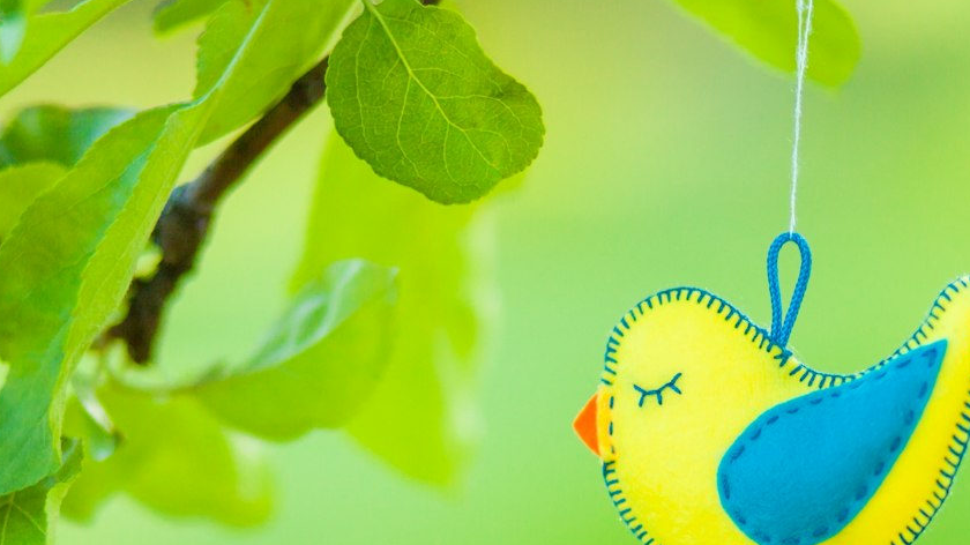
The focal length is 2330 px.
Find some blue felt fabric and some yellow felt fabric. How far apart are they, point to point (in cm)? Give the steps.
Blue felt fabric: pixel (823, 452), depth ≈ 48.8 cm
Yellow felt fabric: pixel (731, 398), depth ≈ 50.4 cm
Difference in the image plane ≈ 2.3 cm
Depth difference = 50.4 − 48.8 = 1.6 cm
Total distance = √(difference in the image plane² + depth difference²) = √(2.3² + 1.6²) = 2.8 cm
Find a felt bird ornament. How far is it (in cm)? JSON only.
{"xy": [780, 475], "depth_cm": 49.0}
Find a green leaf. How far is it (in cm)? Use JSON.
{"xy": [82, 269], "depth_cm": 40.3}
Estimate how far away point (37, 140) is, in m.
0.508
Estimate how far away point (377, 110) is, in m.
0.411
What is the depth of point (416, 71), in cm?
40.7
